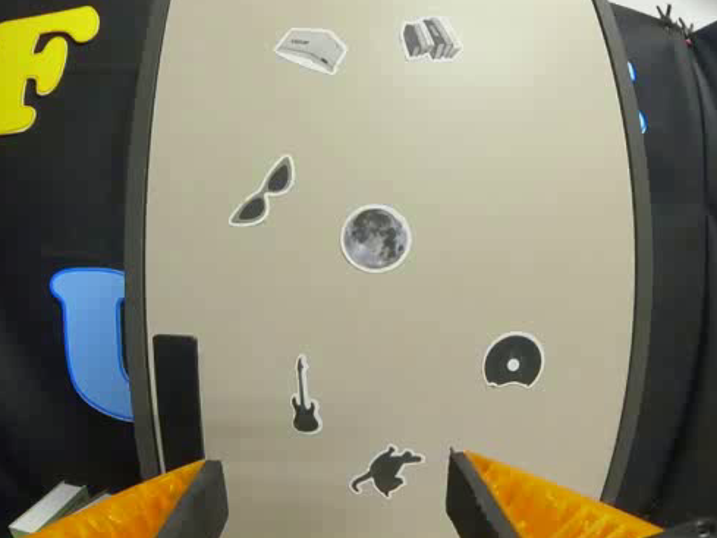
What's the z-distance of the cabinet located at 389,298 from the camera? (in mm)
312mm
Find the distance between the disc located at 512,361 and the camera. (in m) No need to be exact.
0.31m
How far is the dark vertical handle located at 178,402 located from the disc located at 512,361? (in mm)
235mm
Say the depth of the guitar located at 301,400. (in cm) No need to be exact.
31cm
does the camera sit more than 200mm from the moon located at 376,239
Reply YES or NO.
YES
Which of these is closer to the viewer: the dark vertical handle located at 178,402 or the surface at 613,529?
the surface at 613,529
